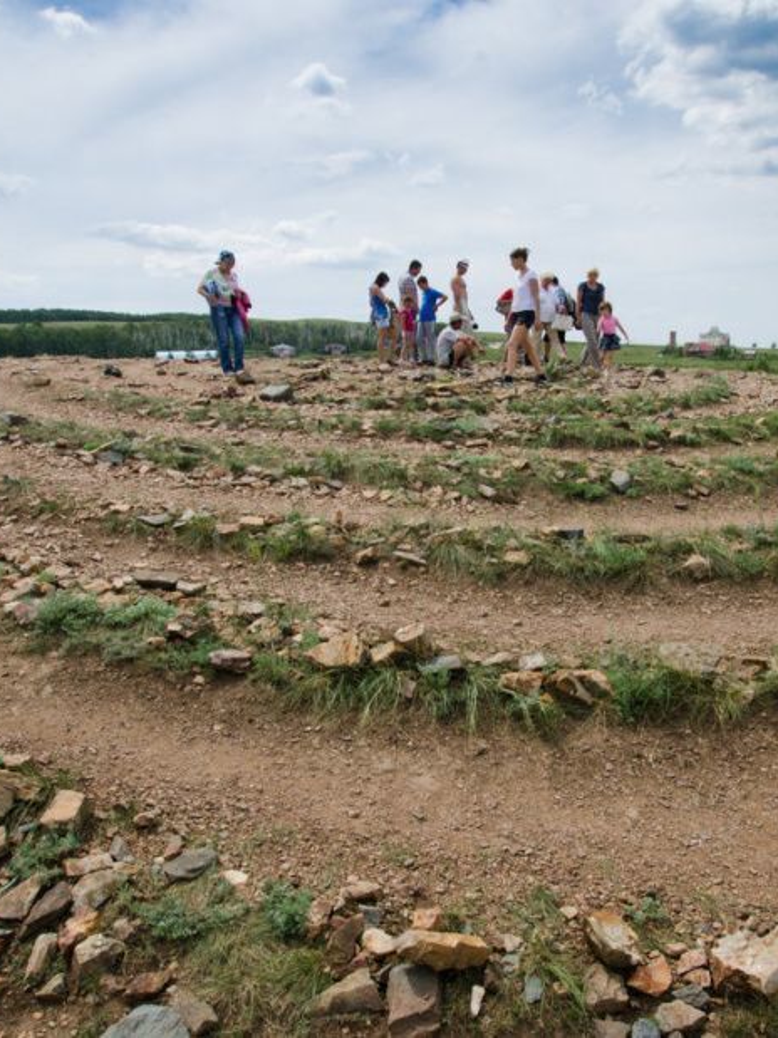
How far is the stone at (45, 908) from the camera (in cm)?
385.0
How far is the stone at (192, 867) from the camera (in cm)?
422.7
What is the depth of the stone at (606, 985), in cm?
354.1
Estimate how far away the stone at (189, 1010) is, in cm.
337.3
